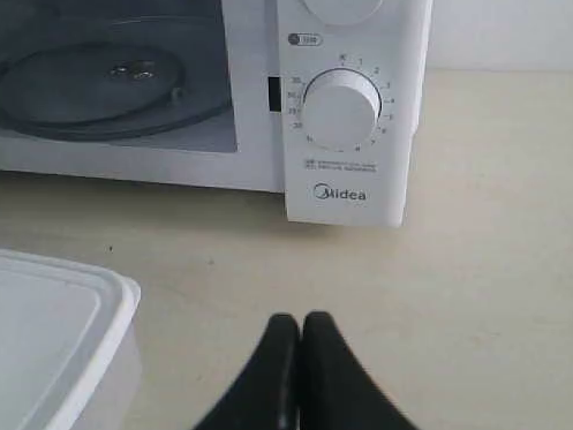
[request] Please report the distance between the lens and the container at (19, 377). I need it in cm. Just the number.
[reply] 24.8
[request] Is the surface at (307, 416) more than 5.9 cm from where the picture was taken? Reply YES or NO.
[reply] YES
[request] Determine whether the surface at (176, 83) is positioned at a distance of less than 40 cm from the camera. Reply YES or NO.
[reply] NO
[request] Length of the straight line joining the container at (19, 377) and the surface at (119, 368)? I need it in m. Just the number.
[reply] 0.078
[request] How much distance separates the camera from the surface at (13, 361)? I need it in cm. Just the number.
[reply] 25.5
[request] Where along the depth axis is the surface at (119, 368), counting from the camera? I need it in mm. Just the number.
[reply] 322
